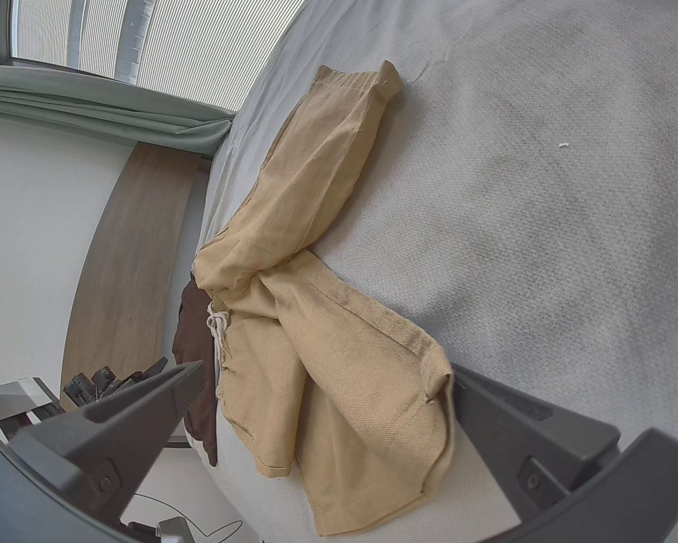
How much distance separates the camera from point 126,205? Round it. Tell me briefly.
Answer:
From the lens, point 126,205 is about 86cm away.
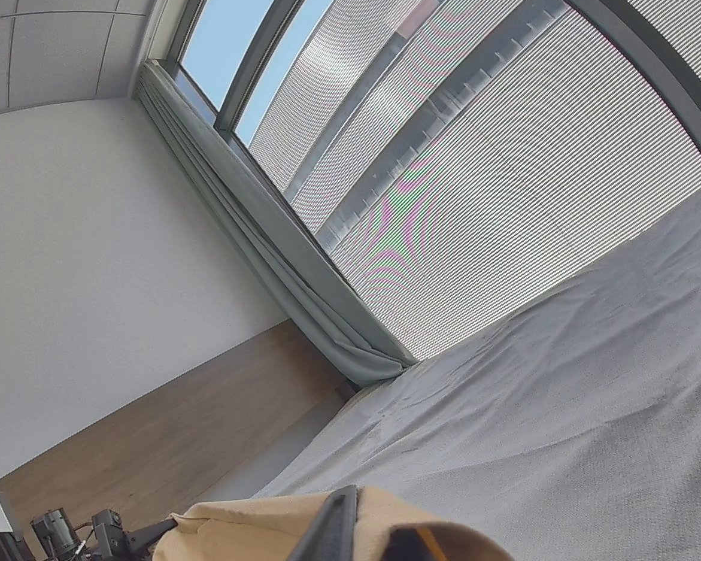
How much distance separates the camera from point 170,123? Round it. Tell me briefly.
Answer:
From the lens, point 170,123 is about 159cm away.
